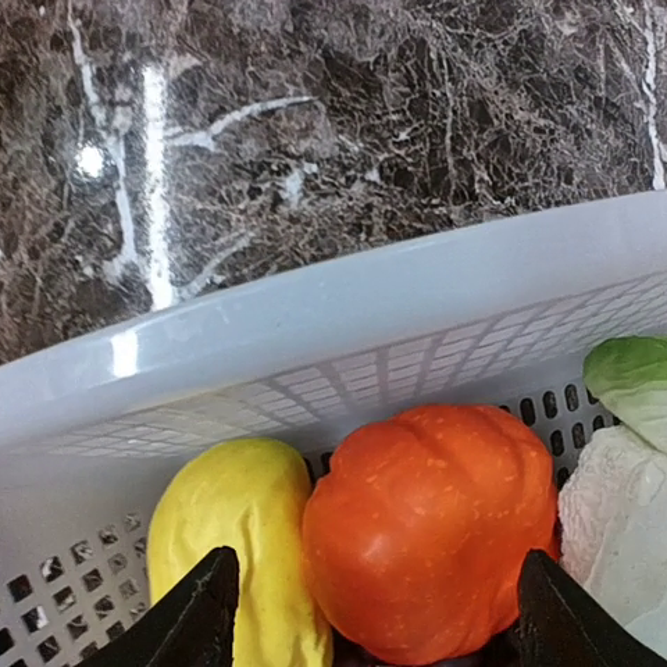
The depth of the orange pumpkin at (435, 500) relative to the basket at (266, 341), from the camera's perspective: farther.
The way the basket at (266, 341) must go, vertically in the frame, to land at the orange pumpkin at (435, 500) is down.
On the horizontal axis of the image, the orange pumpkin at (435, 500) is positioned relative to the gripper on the right.
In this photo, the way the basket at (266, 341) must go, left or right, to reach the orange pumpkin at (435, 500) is right.
